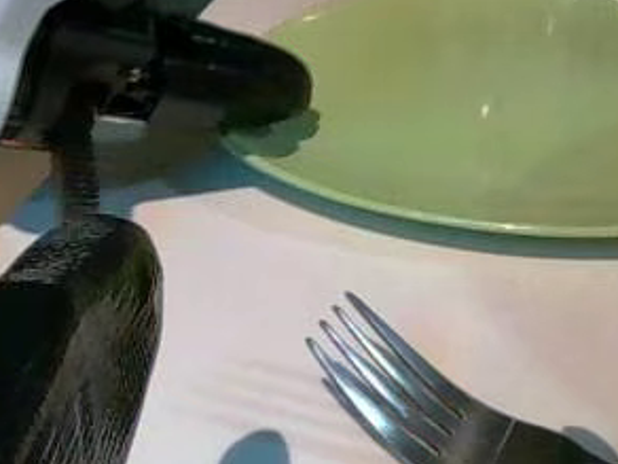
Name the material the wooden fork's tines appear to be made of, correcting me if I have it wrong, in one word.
Metal
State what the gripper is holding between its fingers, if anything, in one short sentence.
The gripper doesn't appear to be holding anything between its fingers.
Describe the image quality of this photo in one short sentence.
The photo is somewhat blurry and low in resolution.
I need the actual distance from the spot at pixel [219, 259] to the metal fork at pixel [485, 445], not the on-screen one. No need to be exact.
approx 94 mm
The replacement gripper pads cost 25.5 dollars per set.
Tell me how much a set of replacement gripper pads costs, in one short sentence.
A set of replacement gripper pads costs 25.5 dollars.
